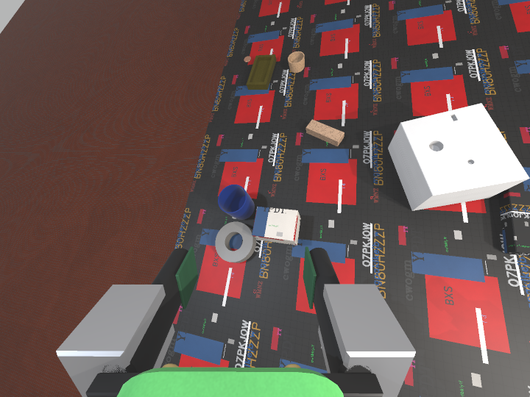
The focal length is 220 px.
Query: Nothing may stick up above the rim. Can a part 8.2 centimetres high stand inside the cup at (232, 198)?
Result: No.
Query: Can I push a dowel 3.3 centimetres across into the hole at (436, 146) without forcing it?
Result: No.
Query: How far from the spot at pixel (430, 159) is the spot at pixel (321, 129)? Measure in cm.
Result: 17.7 centimetres.
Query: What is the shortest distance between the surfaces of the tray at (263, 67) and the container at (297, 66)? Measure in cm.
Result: 3.7 centimetres.
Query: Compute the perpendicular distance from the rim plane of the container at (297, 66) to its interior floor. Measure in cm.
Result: 1.8 centimetres.
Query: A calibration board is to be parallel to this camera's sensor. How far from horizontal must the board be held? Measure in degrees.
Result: 24°.
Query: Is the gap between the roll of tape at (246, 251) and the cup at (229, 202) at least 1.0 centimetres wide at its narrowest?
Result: No.
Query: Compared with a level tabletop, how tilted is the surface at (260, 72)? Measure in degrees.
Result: 0°.
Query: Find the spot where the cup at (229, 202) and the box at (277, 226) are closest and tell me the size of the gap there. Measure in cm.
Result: 1.9 centimetres.
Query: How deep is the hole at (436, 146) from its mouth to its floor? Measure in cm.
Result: 1.0 centimetres.
